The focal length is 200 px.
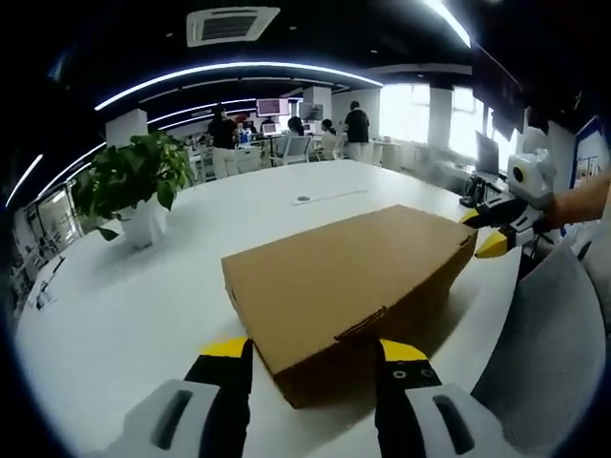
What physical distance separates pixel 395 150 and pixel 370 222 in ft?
15.638

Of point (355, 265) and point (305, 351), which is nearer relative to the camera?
point (305, 351)

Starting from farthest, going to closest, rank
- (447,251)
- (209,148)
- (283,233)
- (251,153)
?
(251,153) > (209,148) > (283,233) > (447,251)

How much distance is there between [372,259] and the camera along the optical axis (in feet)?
0.531

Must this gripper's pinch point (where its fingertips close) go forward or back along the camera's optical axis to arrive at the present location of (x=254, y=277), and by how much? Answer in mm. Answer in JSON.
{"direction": "forward", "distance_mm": 22}

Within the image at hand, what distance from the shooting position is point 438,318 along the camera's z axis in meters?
0.236

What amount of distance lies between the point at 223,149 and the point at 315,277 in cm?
277.3

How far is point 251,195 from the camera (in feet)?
2.196

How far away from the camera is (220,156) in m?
2.284

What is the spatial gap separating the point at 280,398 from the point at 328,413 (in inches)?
2.03

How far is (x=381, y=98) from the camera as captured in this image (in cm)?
401.5

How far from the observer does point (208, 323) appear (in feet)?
0.772

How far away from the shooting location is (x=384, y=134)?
4.379 metres

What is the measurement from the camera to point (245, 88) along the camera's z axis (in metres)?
4.112

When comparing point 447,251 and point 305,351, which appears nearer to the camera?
point 305,351

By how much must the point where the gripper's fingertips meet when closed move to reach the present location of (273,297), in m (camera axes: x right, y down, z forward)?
(-0.025, -0.019, 0.004)

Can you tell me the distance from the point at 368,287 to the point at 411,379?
74 millimetres

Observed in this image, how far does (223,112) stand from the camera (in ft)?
6.725

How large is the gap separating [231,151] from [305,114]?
1687 mm

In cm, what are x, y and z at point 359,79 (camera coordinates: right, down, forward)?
(111.5, -432.9, 368.5)

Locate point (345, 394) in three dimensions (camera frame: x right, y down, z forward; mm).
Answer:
(30, 148, 165)

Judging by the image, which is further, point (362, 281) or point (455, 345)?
point (455, 345)

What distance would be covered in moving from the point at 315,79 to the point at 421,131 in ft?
10.114

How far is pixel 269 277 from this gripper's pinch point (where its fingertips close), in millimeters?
49

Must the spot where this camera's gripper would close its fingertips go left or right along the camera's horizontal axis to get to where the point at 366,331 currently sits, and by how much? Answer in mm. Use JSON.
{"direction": "right", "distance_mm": 32}

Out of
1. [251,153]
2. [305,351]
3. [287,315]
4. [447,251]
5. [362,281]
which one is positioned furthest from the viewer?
[251,153]

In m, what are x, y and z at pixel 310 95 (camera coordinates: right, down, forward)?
(-0.147, -4.512, 4.662)
